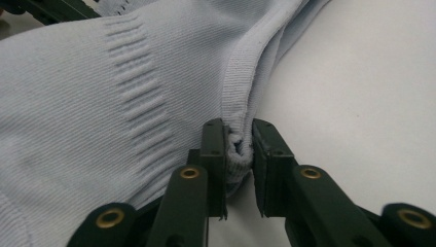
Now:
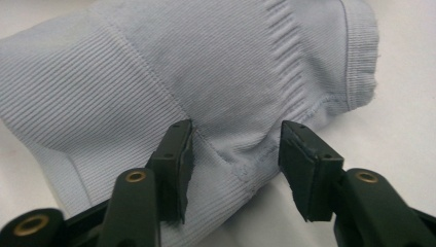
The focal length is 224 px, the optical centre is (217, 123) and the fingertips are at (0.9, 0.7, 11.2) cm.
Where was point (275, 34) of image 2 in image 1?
[127, 92]
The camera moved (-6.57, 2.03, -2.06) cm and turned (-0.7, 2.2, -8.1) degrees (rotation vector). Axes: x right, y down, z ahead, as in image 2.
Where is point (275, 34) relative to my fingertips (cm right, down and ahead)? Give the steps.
Same point in image 1: (127, 92)
Lens distortion: small
With the camera's turn undone = (127, 92) rotated by (0.7, -2.2, 8.1) degrees = (122, 75)
Disparity in x = 122 - 275 = -153 px
Pixels from centre = 122 - 217 = -95 px
Depth = (focal length * move right - pixels from centre * move ahead) / disparity = (224 * (-6.57) - (-95) * (-2.06)) / (-153) = (-1471.68 - 195.7) / (-153) = -1667.38 / (-153) = 10.9 cm
Right of the camera = (x - centre x) * depth / focal length = (275 - 217) * 10.9 / 224 = 2.8 cm
Down from the camera = (y - centre y) * depth / focal length = (34 - 123) * 10.9 / 224 = -4.3 cm
Offset = (right, down, depth) - fingertips = (2.8, -4.3, 10.9) - (0.9, 0.7, 11.2) = (1.9, -5.0, -0.3) cm
Would closing now pinch that exact spot? no
